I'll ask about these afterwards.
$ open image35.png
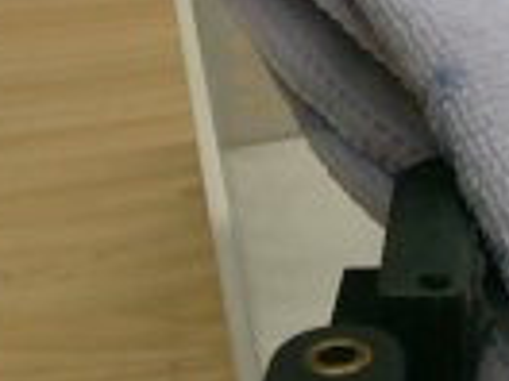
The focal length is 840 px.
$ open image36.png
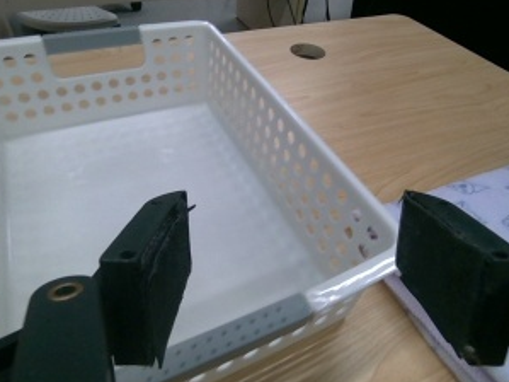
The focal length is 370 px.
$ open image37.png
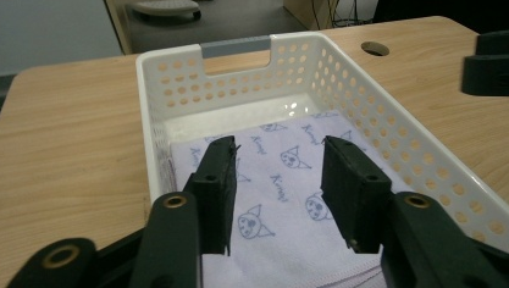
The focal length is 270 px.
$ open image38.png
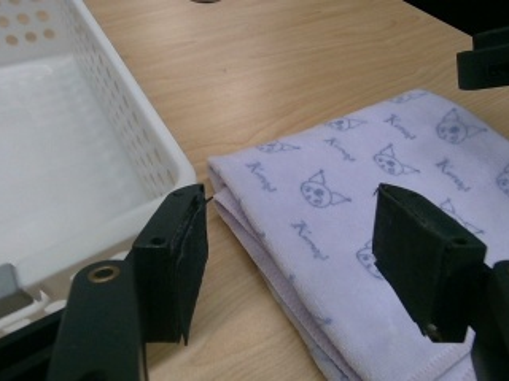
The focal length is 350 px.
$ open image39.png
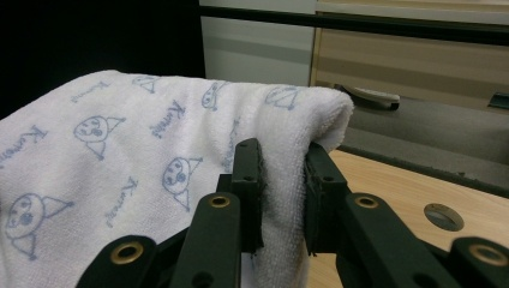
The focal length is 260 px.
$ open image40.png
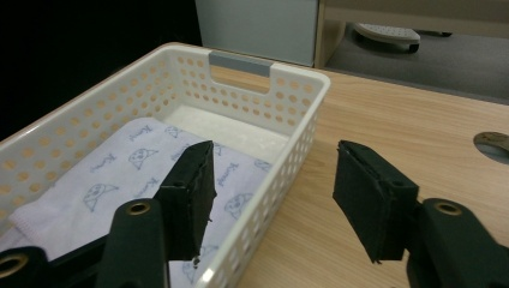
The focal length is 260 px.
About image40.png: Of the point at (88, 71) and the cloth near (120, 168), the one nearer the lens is the cloth near (120, 168).
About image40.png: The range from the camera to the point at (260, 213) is 18.0 cm.
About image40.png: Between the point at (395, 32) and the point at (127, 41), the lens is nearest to the point at (127, 41).
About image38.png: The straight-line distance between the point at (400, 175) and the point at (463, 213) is 4.3 cm.
